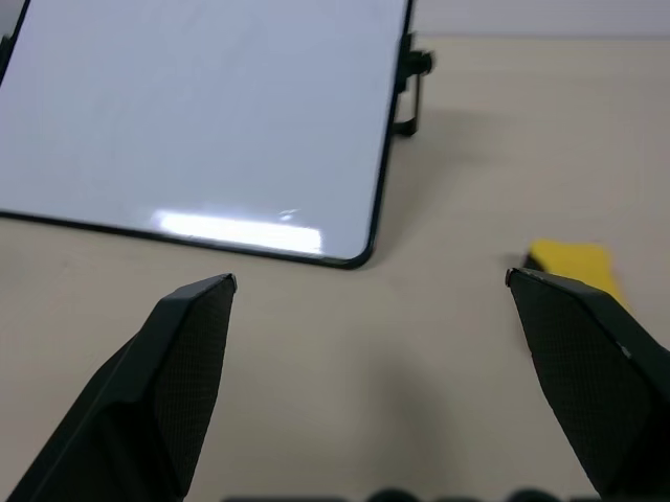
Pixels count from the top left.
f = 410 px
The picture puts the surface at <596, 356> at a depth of 68 millimeters.
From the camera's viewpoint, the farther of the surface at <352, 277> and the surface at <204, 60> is the surface at <204, 60>.
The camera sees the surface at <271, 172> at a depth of 234 millimeters.
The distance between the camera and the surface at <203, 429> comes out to 79 millimeters.
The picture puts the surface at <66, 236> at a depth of 255 millimeters.
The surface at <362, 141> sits 227 millimeters from the camera.
